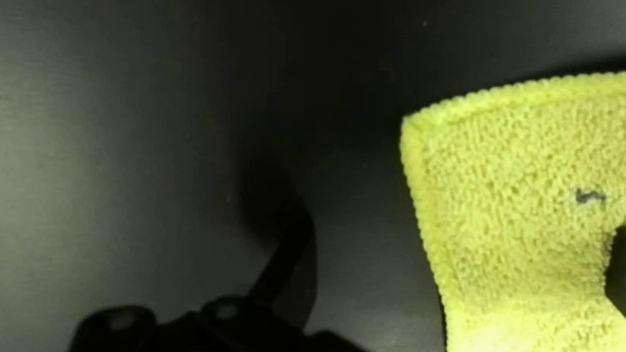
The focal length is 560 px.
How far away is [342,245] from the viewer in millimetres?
153

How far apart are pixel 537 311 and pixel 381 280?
1.77 inches

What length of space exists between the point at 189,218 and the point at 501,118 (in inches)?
3.33

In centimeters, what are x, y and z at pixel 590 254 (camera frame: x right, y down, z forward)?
(7.6, 2.2, 14.8)

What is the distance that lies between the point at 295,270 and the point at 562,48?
8.5cm

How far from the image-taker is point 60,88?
0.139m

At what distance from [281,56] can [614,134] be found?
8.7cm

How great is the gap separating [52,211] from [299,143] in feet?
0.216

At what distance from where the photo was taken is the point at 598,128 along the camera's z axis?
0.138 meters

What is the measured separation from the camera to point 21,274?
0.512 feet

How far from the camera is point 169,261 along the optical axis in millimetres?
155

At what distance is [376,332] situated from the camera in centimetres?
16.3

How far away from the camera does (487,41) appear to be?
0.439 feet

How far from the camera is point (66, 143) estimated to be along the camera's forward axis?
14.3 cm

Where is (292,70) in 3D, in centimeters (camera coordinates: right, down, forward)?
(-0.5, -2.6, 13.7)

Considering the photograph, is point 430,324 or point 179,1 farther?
point 430,324

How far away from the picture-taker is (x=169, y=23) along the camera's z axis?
0.133m

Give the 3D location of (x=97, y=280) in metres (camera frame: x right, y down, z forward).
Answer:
(-0.058, 0.028, 0.157)

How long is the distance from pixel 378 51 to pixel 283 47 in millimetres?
23
